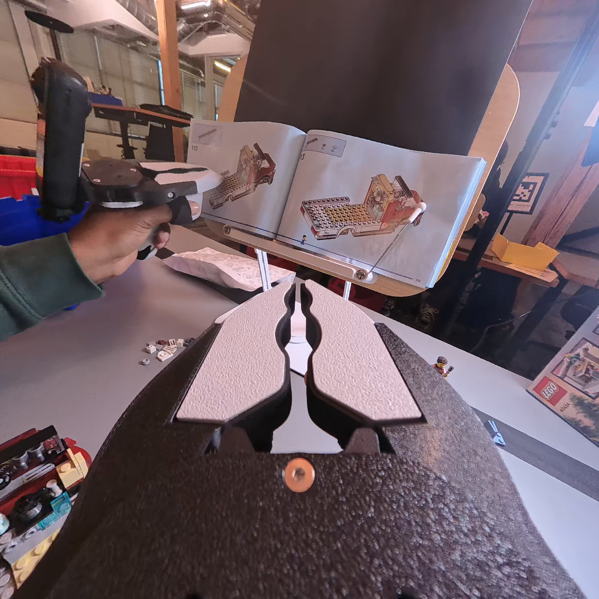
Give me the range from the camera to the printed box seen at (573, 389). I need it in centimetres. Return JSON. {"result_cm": 34.1}
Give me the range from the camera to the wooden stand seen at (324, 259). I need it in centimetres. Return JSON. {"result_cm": 28.6}
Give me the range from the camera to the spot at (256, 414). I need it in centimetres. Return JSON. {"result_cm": 6.7}
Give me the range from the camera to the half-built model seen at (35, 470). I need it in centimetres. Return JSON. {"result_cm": 18.2}
